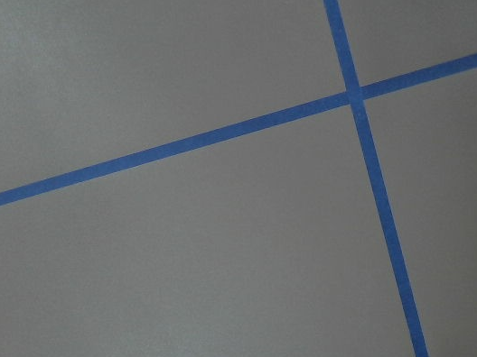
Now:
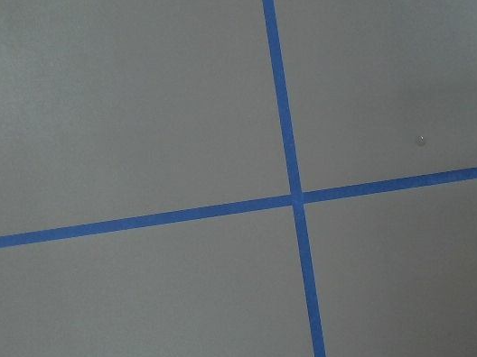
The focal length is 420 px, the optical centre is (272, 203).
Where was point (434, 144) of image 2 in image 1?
out of view
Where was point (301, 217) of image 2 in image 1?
[362, 117]
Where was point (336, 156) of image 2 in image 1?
[396, 37]
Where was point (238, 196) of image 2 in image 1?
[285, 103]
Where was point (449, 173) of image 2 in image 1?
out of view
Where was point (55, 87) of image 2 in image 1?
[54, 3]
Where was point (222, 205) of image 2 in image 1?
[268, 116]
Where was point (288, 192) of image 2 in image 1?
[343, 89]
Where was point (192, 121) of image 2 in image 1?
[219, 19]
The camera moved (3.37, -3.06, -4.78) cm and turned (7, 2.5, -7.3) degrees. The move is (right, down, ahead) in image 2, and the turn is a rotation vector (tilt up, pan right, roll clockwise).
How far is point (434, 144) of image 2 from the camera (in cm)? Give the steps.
In image 1: out of view, so can't triangulate
Depth ~ 37.1 cm
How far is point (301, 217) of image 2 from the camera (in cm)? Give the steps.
In image 1: (362, 117)
Lens distortion: small
Corrected for the turn = (362, 117) rotated by (-7, -2.5, 7.3) degrees = (348, 180)
Shift in x = 348 - 301 = 47 px
Pixels from centre = 348 - 272 = 76 px
Depth = (focal length * move right - pixels from centre * move ahead) / shift = (420 * 3.37 - 76 * (-4.78)) / 47 = (1415.4 - (-363.28)) / 47 = 1778.68 / 47 = 37.8 cm
